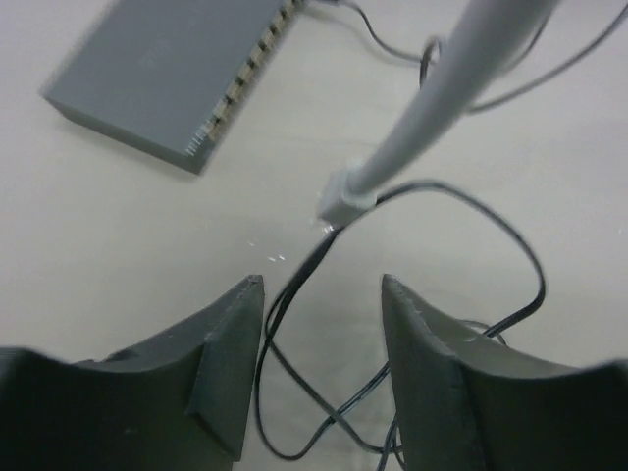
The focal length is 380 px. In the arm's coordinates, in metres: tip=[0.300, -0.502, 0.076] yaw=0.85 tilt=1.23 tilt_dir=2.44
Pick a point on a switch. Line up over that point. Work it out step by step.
Switch: pixel (147, 69)
Going straight down, the gripper lands at: (329, 310)
Gap right in the image ~ -0.103 m
Gap up in the image ~ 0.136 m
Image right, in the arm's axes = (cos(yaw), sin(yaw)) = (cos(0.85), sin(0.85)) = (0.660, 0.751)
Image up, in the arm's axes = (-sin(yaw), cos(yaw)) = (-0.751, 0.660)
Move = gap right * image right + gap up * image up = -0.103 * (0.660, 0.751) + 0.136 * (-0.751, 0.660) = (-0.170, 0.012) m
New position = tip + move = (0.300, -0.502) + (-0.170, 0.012) = (0.130, -0.490) m
Distance to move = sqrt((-0.170)**2 + 0.012**2) = 0.170 m
Lined up before moving (within 0.02 m)? 0.170 >= 0.02, so no
